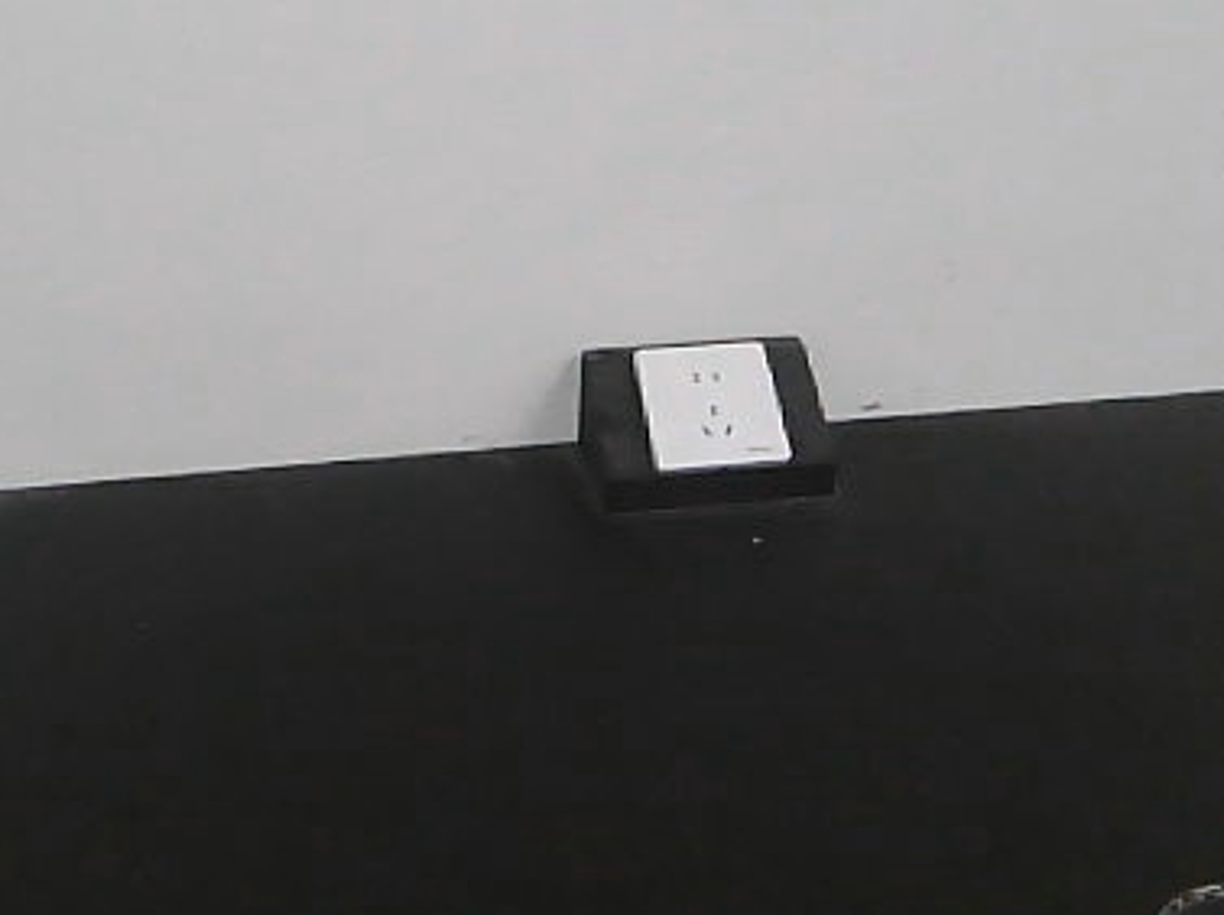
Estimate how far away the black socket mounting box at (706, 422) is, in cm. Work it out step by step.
True size ≈ 10.7 cm
Opposite edges: (700, 341), (712, 503)
Size in the image = √((712 − 700)² + (503 − 341)²) = 162 px
Focal length ≈ 1600 px
Distance = focal length × true size / size in the image = 1600 × 10.7 / 162 = 105.7 cm
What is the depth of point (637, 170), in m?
0.986
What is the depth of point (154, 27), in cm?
89.5
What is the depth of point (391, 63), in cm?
93.3
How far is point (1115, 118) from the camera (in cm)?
102.9
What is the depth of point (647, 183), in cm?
99.0
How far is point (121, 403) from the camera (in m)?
0.990
